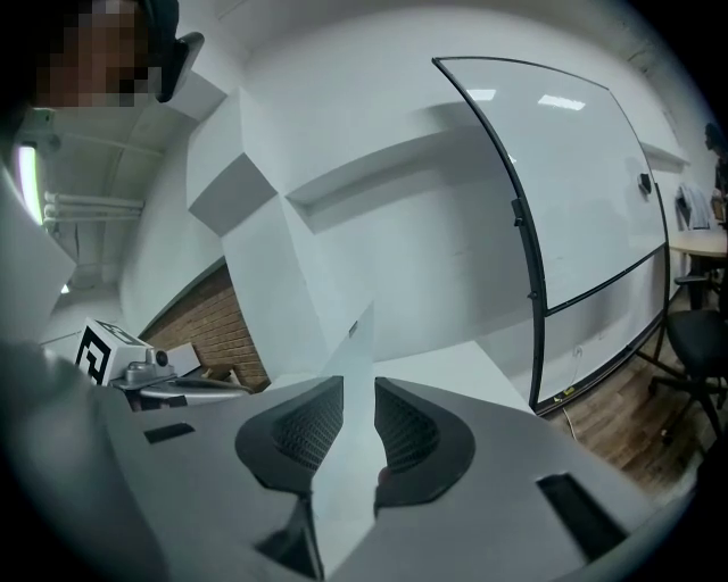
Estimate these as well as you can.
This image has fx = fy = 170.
[INFO] point column 458, row 275 camera range: 656 millimeters
[INFO] point column 303, row 276 z-depth: 609 millimeters
[INFO] sensor-to-point column 348, row 154 distance: 527 millimeters
[INFO] farther-by point column 217, row 307 vs point column 254, row 189: 491 millimeters
